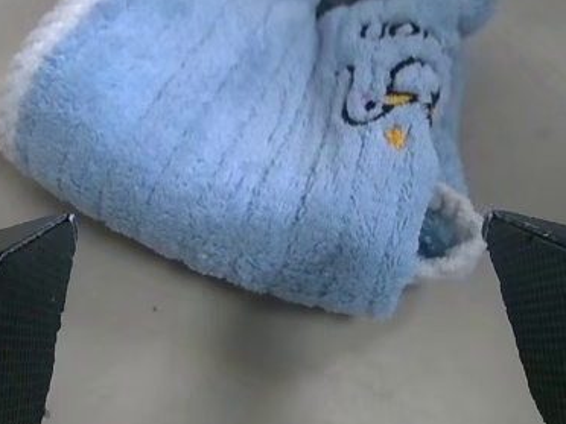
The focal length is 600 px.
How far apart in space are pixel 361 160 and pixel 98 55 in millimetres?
71

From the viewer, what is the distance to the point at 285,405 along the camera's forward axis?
0.15 metres

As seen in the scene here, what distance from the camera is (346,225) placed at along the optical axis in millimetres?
144

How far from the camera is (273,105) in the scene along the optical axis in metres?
0.16

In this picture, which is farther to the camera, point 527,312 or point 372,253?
point 372,253

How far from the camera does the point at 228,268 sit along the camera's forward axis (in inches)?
5.93

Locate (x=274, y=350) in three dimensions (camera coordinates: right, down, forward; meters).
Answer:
(-0.002, 0.035, 0.153)

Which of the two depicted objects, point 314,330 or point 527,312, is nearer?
point 527,312

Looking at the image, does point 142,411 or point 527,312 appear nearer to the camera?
point 527,312

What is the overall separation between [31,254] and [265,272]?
0.07 metres

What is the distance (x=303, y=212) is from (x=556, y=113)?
0.448 feet

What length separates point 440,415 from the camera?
151 mm

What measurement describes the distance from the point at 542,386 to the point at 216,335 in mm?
83

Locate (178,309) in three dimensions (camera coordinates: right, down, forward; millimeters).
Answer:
(-27, 25, 155)

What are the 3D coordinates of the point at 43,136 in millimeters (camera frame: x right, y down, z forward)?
(-59, -19, 142)

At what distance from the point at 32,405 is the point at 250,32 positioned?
0.13 m

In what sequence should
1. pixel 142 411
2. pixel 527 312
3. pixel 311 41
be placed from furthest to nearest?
pixel 311 41
pixel 142 411
pixel 527 312

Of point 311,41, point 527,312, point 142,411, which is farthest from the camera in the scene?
point 311,41

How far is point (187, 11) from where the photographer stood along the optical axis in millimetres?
170

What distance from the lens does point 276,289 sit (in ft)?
0.50

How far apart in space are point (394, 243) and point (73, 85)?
3.36 inches

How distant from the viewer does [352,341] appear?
0.16 m

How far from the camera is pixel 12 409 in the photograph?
0.07 metres
